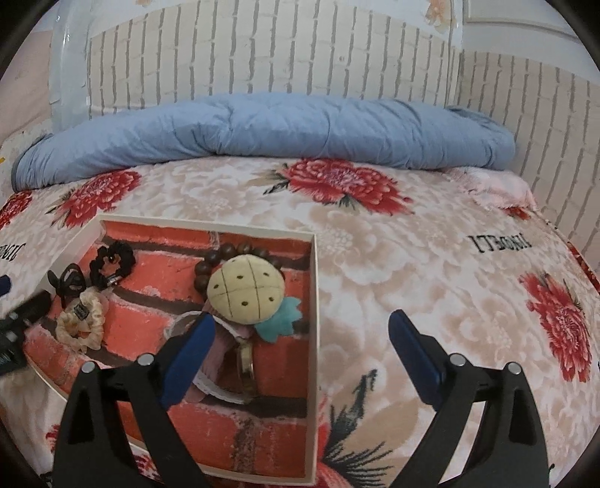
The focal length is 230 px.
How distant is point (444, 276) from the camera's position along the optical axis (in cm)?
25.8

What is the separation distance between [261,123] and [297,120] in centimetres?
8.8

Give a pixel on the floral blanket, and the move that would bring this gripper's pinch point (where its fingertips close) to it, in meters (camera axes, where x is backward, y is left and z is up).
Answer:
(431, 263), offset (-0.146, -0.175, 0.014)

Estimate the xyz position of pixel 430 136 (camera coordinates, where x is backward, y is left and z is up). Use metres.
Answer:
(-0.530, -0.372, 0.315)

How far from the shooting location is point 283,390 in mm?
152

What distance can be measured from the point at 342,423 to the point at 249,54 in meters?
1.060

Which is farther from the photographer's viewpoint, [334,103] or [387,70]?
[387,70]

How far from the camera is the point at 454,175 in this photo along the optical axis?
582 mm

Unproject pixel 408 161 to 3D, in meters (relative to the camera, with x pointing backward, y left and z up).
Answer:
(-0.569, -0.303, 0.237)

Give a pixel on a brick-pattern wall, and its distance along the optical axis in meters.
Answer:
(300,56), 0.698 meters

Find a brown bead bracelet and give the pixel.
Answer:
[232,252]

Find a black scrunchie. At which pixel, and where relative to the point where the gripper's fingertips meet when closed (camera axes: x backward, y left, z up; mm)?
[112,259], offset (-88, 235, 20)

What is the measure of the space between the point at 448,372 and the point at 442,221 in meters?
0.395

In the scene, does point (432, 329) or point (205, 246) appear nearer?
point (432, 329)

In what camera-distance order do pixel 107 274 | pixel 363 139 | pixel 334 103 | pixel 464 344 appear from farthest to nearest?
pixel 334 103 > pixel 363 139 > pixel 107 274 > pixel 464 344

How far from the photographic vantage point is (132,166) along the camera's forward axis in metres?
0.473

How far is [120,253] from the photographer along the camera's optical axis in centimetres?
21.4

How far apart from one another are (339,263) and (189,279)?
17.0 cm

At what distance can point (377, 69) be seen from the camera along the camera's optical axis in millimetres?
751

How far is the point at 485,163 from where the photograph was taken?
0.541m

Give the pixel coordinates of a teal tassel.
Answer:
(279,322)

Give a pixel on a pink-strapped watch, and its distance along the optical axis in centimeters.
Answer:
(243, 364), 13.0 centimeters

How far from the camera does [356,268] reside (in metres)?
0.262
